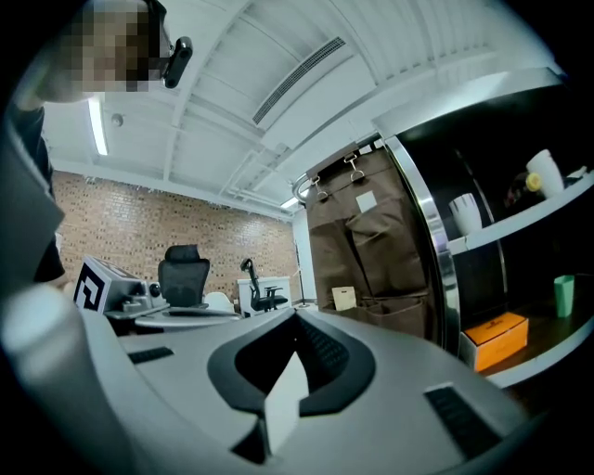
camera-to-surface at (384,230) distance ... 21 cm
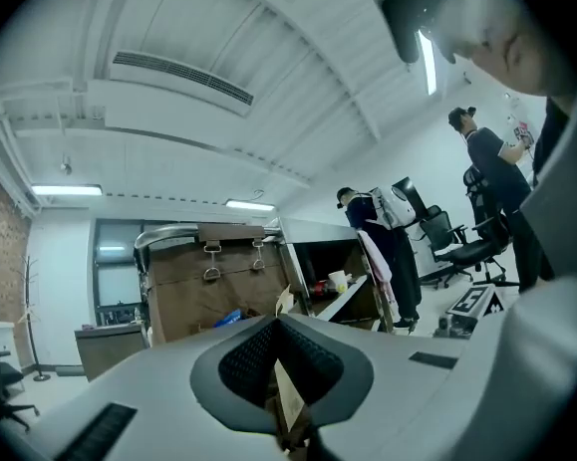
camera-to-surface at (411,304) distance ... 117 cm
